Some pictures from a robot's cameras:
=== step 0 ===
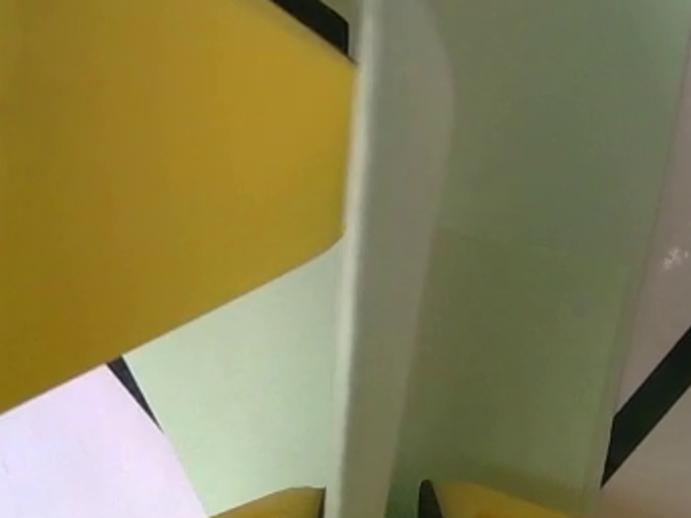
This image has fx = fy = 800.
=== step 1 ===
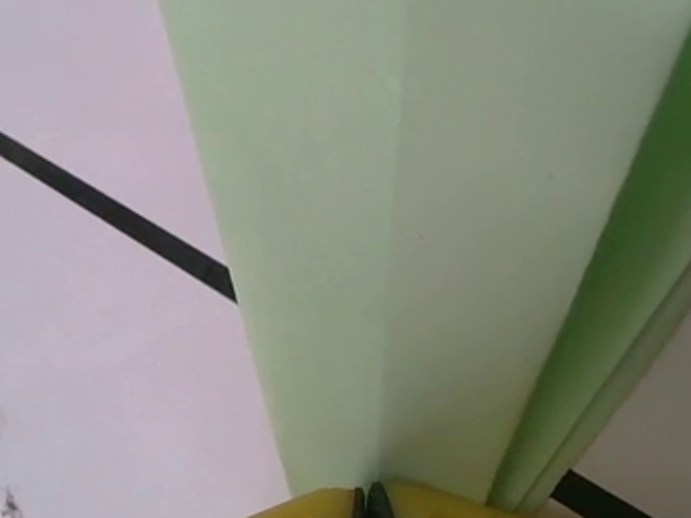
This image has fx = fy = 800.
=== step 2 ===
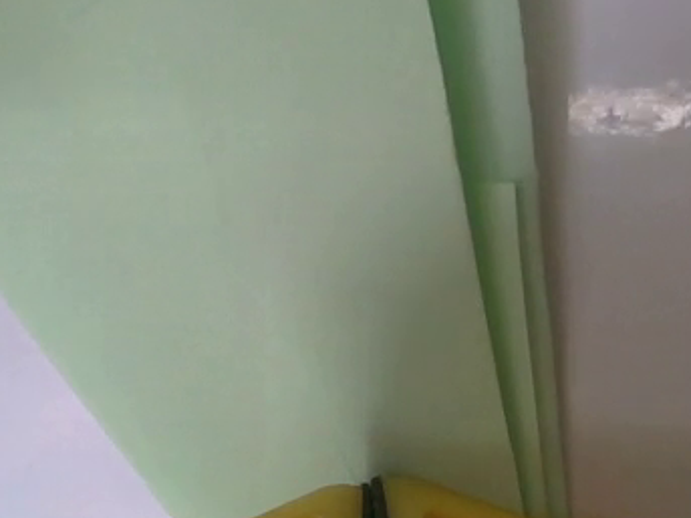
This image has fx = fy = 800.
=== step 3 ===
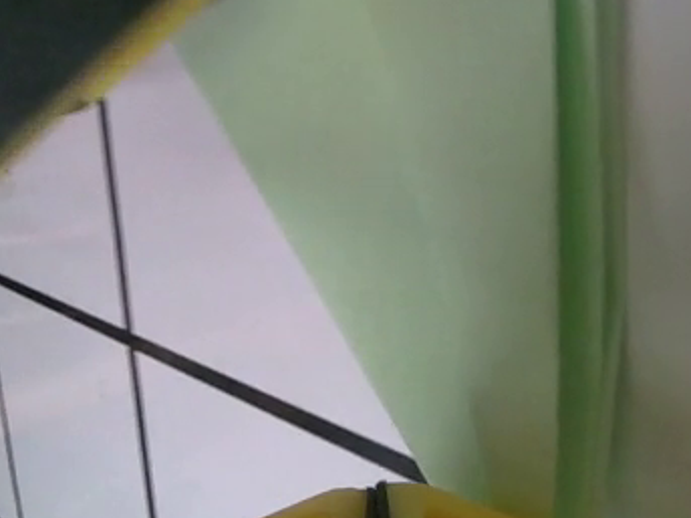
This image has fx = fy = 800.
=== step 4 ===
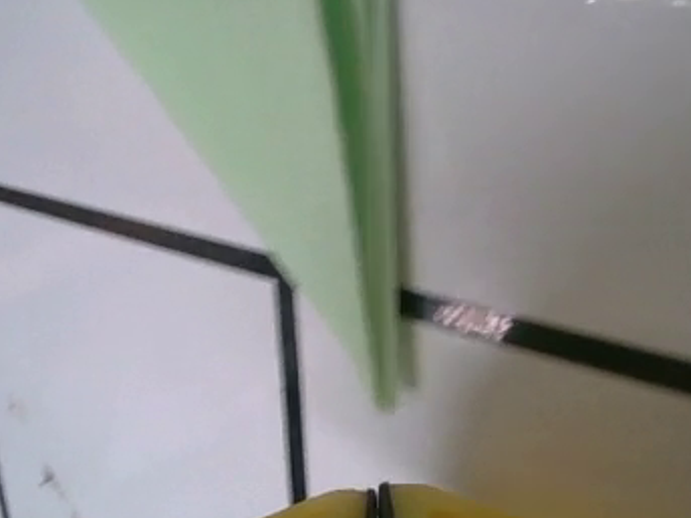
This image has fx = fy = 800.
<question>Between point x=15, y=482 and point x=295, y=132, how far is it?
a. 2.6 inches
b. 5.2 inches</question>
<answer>b.</answer>
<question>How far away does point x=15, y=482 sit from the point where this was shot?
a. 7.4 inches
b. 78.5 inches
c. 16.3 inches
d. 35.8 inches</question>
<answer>a.</answer>
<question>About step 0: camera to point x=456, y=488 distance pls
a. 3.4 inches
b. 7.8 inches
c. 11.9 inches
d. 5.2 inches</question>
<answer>a.</answer>
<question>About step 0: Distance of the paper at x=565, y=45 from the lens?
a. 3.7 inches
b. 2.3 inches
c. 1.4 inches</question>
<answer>a.</answer>
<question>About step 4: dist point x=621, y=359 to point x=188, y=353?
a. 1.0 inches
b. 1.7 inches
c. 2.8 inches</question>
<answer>c.</answer>
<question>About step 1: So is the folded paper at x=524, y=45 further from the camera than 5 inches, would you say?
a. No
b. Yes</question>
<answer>a.</answer>
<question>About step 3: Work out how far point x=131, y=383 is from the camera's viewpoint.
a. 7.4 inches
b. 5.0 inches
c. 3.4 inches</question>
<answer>a.</answer>
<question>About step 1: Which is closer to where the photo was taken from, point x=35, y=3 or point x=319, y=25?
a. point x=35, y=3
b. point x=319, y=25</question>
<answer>b.</answer>
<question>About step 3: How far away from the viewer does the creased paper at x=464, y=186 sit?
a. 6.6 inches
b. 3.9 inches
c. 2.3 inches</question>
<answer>b.</answer>
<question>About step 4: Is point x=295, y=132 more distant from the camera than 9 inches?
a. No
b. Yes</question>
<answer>a.</answer>
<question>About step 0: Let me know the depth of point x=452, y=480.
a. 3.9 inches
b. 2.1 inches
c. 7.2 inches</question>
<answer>a.</answer>
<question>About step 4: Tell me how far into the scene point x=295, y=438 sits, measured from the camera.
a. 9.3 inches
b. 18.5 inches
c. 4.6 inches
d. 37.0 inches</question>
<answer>c.</answer>
